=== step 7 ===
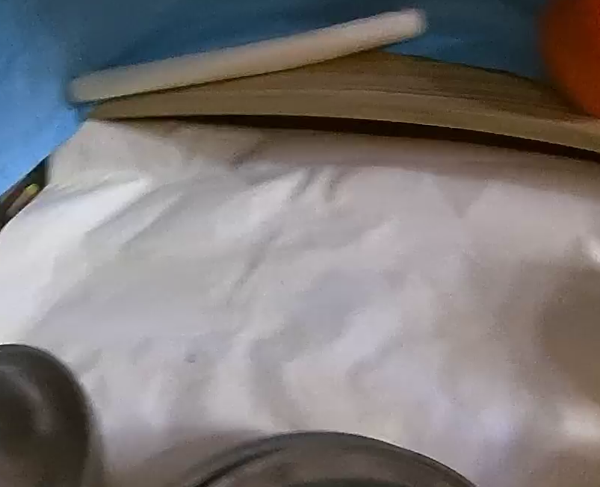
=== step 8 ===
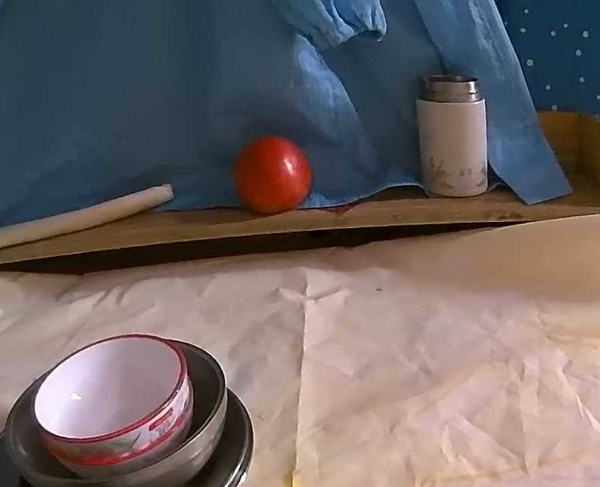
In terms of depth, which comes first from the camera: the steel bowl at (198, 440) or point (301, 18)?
the steel bowl at (198, 440)
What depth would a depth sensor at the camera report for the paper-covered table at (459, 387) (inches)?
around 14.0 in
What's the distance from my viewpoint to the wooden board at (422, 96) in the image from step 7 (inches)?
around 11.7 in
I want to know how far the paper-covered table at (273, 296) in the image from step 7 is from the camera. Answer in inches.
around 11.9 in
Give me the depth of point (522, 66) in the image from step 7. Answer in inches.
around 11.5 in
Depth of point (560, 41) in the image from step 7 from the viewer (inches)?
around 9.6 in
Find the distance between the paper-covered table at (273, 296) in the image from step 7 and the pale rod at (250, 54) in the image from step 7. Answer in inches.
around 6.0 in
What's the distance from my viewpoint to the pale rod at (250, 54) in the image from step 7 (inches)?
around 13.1 in
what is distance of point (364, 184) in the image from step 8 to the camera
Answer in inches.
around 21.2 in
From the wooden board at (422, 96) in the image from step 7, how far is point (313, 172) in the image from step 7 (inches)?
around 3.8 in
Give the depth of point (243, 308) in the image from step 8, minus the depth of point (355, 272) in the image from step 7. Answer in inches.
7.1 in
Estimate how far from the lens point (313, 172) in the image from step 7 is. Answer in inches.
around 14.2 in
